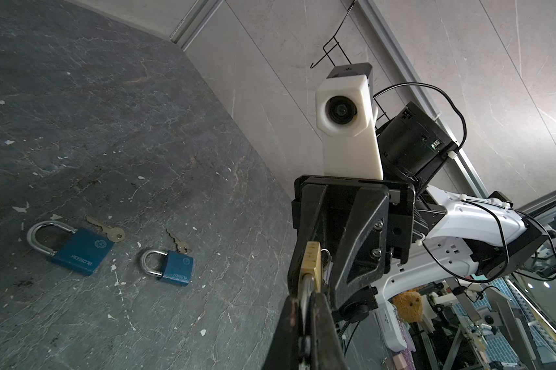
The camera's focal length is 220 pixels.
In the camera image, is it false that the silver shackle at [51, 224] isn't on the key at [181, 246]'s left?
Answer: yes
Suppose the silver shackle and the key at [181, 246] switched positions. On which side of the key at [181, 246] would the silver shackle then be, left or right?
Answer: right
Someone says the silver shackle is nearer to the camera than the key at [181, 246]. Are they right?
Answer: yes
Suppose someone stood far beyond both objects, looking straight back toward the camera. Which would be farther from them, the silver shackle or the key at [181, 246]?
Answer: the silver shackle
